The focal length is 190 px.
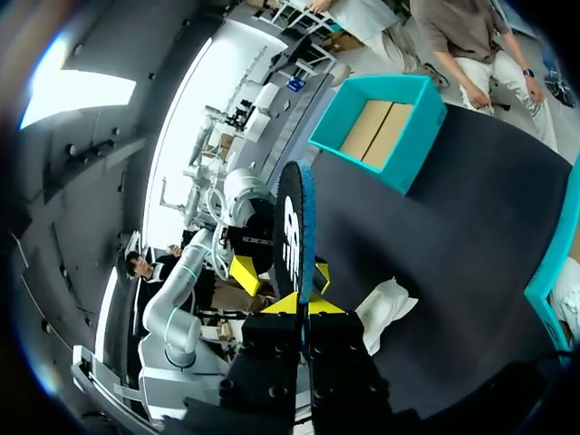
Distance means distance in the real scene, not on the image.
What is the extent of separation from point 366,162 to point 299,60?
338.8 centimetres

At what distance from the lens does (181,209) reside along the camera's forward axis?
1.671 metres

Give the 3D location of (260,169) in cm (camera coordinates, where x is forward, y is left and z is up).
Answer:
(145.6, 35.2, 43.3)

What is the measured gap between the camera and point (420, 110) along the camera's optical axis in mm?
320

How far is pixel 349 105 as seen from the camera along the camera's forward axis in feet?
2.028

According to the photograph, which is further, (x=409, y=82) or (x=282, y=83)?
(x=282, y=83)

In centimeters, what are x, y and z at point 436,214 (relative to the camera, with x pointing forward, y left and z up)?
(37.4, -31.3, 2.1)

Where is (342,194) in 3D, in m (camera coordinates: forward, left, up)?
(0.654, -0.132, 0.101)

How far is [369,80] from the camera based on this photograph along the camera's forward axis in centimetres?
46.6

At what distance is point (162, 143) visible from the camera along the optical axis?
3344 mm

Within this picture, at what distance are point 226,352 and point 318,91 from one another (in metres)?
4.383

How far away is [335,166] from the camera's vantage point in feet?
2.339

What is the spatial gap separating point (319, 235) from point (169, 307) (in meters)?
0.580

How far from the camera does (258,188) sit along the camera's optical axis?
0.342 metres

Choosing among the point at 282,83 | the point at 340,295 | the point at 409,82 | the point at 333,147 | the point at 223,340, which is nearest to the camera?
the point at 409,82

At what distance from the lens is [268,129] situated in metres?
1.600

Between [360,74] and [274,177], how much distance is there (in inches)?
83.11

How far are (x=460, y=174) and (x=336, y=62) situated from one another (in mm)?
3615

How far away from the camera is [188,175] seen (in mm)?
1239

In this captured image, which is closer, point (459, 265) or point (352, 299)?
point (459, 265)

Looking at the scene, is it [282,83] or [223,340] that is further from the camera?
[282,83]

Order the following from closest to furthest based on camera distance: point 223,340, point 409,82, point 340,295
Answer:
point 409,82 → point 340,295 → point 223,340

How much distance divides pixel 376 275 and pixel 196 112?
477.4cm
